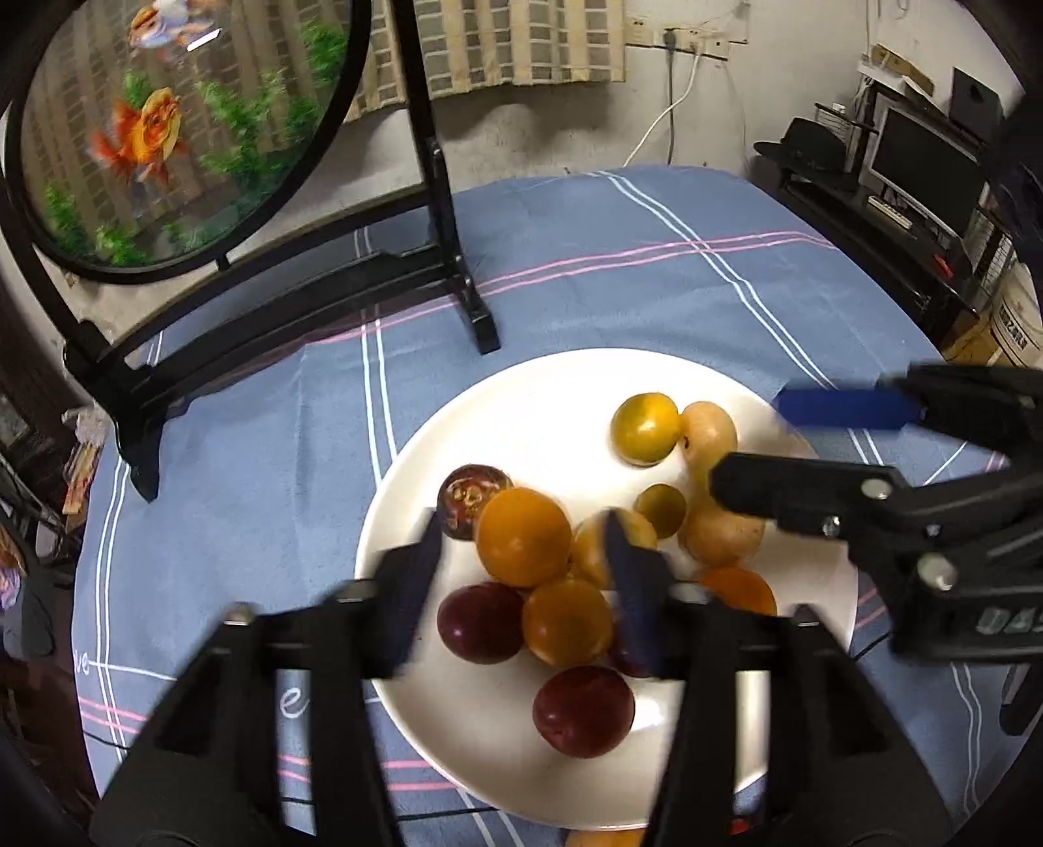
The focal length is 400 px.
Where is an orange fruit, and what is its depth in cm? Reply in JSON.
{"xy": [523, 538], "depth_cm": 16.3}
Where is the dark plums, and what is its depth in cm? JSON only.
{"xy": [584, 711], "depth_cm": 11.8}
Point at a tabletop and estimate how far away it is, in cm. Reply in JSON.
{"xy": [587, 261], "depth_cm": 32.8}
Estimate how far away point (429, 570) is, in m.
0.09
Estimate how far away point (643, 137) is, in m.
0.82
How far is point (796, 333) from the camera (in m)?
0.26
